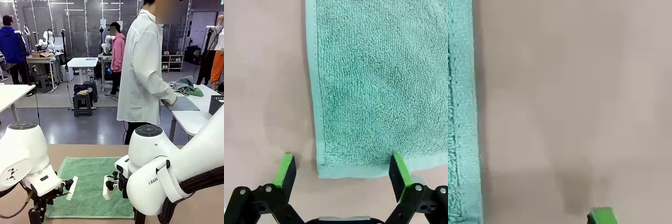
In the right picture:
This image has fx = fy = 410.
Where along the depth axis is pixel 474,16, counting from the camera? Roughly is fine. Use a full sentence.
Answer:
From where the picture was taken, pixel 474,16 is about 12 centimeters away.
Estimate the distance that separates pixel 510,124 and pixel 481,215. Roughly is fine. Use a full sentence.
Answer:
Between pixel 510,124 and pixel 481,215, the distance is 4 centimeters.
Depth check: which is nearer the camera, pixel 463,6 or pixel 601,152? Use a full sentence.
Answer:
Depth-wise, of pixel 463,6 and pixel 601,152, the nearer is pixel 463,6.
distance from camera to pixel 485,92? Roughly is fine. Use a full sentence.
Answer:
The camera is separated from pixel 485,92 by 13 centimeters.
What is the distance between the camera and pixel 510,124? Roughly is fine. Use a full sentence.
Answer:
Looking through the camera, pixel 510,124 is about 14 centimeters away.
Tell me if pixel 666,164 is beyond 30 centimeters from the camera. True or false?
Answer:
False
Let me know the depth of pixel 481,215. Roughly is fine. Use a full sentence.
Answer:
Pixel 481,215 appears at a camera distance of 15 centimeters.
